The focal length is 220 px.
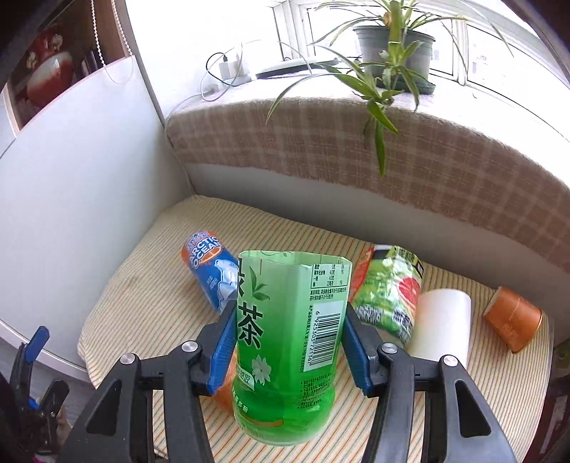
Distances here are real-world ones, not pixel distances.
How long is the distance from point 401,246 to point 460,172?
0.572 feet

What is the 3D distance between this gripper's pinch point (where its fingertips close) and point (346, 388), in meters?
0.149

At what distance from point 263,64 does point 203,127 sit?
33.4 cm

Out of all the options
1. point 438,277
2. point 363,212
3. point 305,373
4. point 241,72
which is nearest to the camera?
point 305,373

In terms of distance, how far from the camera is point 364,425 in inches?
6.43

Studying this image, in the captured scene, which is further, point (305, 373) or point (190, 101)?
point (190, 101)

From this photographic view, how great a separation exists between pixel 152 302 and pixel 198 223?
0.178 metres

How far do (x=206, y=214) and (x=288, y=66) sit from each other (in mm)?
424

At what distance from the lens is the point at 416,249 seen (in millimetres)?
332

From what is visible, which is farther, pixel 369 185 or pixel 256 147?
pixel 256 147

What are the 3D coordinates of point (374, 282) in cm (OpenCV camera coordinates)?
(8.0, 3.3, 18.6)

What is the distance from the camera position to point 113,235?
1.263ft

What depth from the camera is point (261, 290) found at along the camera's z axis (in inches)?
3.63

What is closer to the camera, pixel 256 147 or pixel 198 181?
pixel 256 147

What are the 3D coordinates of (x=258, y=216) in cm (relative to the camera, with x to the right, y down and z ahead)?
(-5.0, -5.4, 38.9)

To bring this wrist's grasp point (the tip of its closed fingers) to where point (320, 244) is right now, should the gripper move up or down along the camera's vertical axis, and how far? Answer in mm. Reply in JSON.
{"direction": "up", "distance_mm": 39}

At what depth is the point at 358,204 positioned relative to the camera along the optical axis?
1.101 feet

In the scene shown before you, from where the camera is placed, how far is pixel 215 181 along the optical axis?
19.11 inches

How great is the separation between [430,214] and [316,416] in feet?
0.988

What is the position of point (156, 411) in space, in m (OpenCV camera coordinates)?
(-0.173, 0.220, 0.191)

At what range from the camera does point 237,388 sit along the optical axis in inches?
3.92

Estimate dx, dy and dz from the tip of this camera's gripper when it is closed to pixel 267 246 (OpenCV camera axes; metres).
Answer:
(-0.030, -0.036, 0.209)

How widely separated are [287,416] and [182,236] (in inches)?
14.95

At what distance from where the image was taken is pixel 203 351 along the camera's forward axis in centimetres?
7.6

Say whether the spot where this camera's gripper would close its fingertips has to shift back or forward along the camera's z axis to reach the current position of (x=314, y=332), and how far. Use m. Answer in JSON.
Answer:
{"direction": "back", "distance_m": 0.039}

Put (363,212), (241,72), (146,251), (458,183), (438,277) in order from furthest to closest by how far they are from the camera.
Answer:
(241,72) → (146,251) → (363,212) → (438,277) → (458,183)

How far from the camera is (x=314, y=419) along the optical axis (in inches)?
3.58
